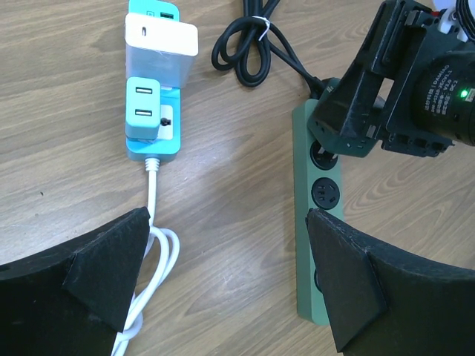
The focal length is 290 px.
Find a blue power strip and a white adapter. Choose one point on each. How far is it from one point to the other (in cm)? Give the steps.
Blue power strip: pixel (164, 148), depth ≈ 26.7 cm
White adapter: pixel (160, 44), depth ≈ 22.2 cm
Offset across the image ≈ 7.6 cm
Depth offset = 26.7 - 22.2 = 4.5 cm
Straight-line distance = sqrt(offset across the image^2 + depth offset^2) = sqrt(7.6^2 + 4.5^2) = 8.8 cm
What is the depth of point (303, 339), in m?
0.317
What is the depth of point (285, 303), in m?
0.317
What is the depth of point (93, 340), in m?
0.095
